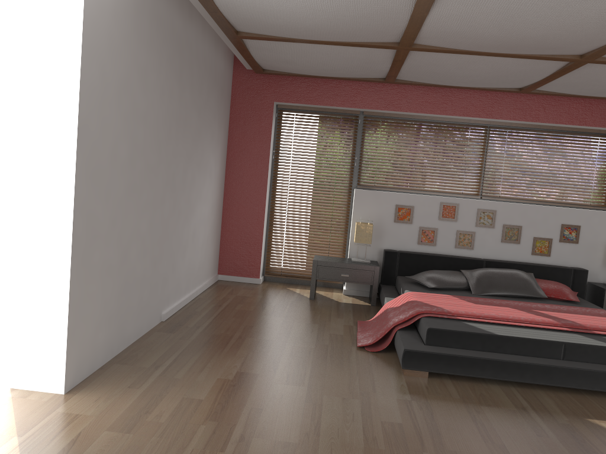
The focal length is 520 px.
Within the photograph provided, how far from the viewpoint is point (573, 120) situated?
5716 mm

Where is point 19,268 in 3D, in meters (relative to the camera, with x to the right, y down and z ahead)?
(-1.48, 0.22, 2.75)

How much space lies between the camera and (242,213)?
6079mm

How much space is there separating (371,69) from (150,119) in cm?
231

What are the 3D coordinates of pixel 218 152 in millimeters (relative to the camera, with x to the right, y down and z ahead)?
(-911, -797, 5629)

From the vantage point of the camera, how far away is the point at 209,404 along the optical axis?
2.82 metres

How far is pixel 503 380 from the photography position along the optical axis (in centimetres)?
346

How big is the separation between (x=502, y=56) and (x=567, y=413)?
2.68 metres

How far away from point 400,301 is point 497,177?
234 cm

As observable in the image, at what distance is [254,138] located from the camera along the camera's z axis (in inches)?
236

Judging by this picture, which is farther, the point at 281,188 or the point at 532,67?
the point at 281,188

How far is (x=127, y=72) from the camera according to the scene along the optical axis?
3.19 m

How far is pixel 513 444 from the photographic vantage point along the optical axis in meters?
2.67

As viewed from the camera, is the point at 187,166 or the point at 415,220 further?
the point at 415,220

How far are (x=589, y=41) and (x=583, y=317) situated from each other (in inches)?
82.0

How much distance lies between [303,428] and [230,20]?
2.89 metres

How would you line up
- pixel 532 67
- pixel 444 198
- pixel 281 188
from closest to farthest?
1. pixel 532 67
2. pixel 444 198
3. pixel 281 188

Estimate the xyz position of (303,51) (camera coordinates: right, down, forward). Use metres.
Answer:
(0.01, -1.51, 4.52)

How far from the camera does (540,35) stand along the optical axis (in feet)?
11.2

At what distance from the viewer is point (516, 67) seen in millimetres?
4435

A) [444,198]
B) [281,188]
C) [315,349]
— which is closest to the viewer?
[315,349]

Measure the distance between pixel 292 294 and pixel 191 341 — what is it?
6.65 ft

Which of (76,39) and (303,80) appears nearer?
(76,39)
